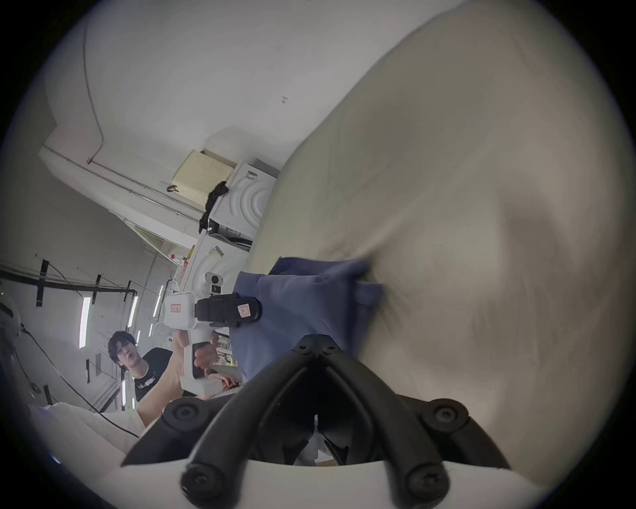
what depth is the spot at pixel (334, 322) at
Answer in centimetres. 17.2 centimetres.
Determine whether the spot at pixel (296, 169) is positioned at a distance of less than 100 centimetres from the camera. Yes.
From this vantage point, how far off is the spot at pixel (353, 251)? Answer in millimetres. 217 millimetres.
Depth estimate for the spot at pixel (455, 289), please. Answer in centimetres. 10.5 centimetres.
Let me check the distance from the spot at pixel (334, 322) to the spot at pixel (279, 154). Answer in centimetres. 146.9 centimetres.
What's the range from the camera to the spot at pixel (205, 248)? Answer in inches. 41.1 inches.
